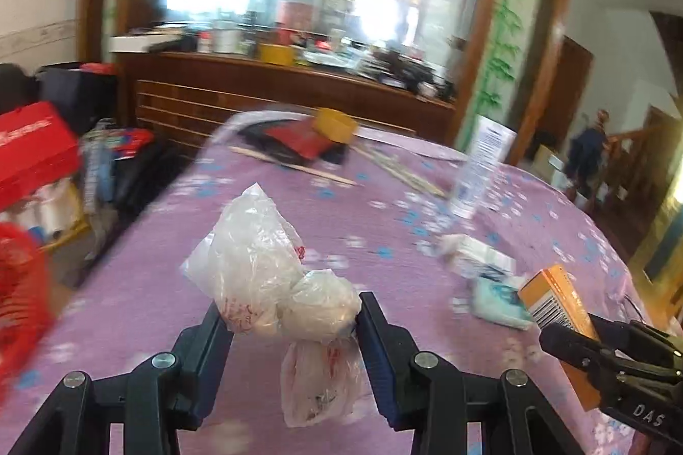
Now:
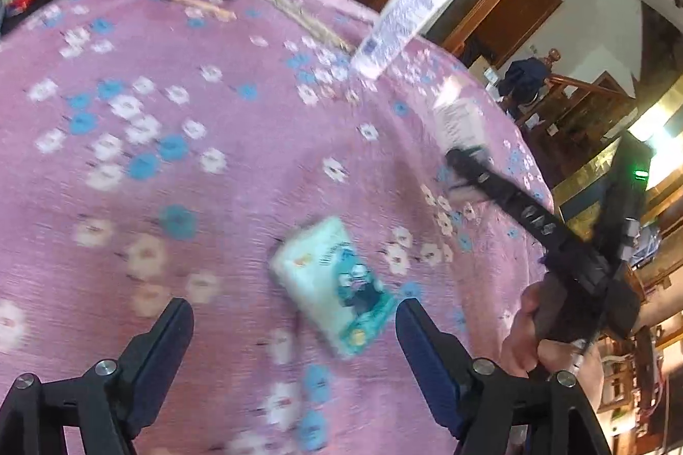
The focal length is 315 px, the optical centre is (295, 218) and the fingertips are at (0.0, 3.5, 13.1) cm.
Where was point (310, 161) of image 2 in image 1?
[441, 303]
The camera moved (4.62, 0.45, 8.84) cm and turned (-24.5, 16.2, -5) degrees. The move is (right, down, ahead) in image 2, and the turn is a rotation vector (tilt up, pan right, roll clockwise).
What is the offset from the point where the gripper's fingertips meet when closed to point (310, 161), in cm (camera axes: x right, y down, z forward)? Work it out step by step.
Match in image 1: (441, 303)
Lens distortion: too large to triangulate
Depth by eye ≈ 24.8 cm
Right of the camera = (x - centre x) * depth / focal length = (310 - 295) * 24.8 / 315 = 1.2 cm
Down from the camera = (y - centre y) * depth / focal length = (161 - 218) * 24.8 / 315 = -4.5 cm
From the fingertips = (right, down, depth) - fingertips = (1.2, -4.5, 24.8) - (0.0, 3.5, 13.1) = (1.2, -8.0, 11.7) cm
Between the fingers? no
